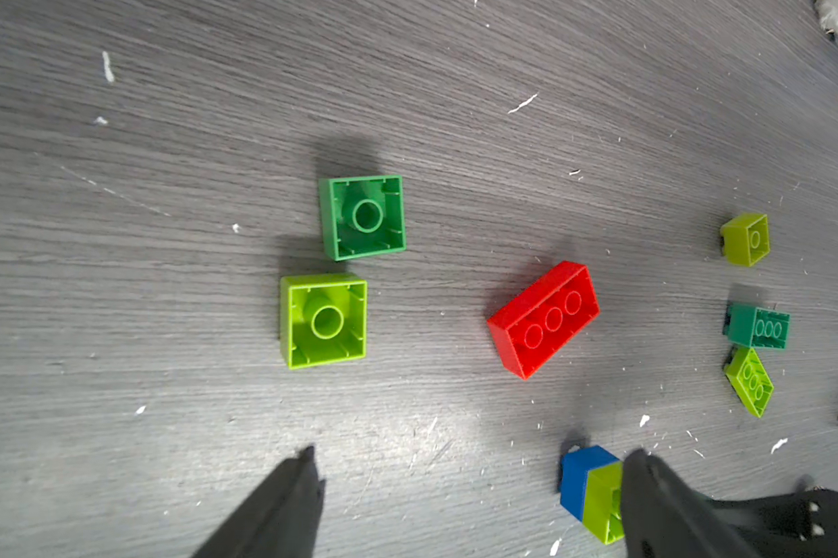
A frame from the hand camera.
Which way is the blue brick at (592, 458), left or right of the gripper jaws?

right

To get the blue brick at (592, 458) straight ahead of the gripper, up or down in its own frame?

down

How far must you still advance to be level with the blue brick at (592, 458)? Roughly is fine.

around 5 inches

